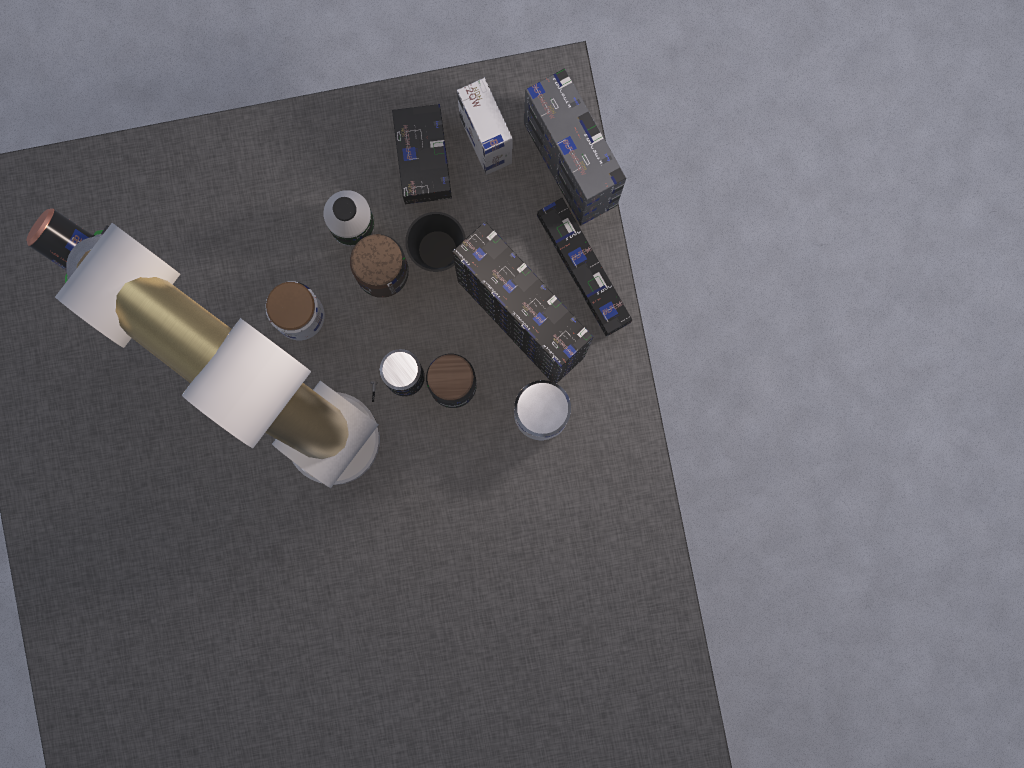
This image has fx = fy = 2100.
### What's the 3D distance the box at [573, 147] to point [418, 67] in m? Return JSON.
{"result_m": 1.05}

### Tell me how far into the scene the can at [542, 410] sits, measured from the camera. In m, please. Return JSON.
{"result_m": 2.72}

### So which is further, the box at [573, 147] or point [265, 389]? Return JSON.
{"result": "box at [573, 147]"}

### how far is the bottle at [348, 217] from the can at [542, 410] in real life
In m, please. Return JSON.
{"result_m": 0.35}

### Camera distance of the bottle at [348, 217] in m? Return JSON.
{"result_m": 2.70}

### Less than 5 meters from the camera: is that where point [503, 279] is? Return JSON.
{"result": true}

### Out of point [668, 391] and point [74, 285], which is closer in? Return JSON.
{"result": "point [74, 285]"}

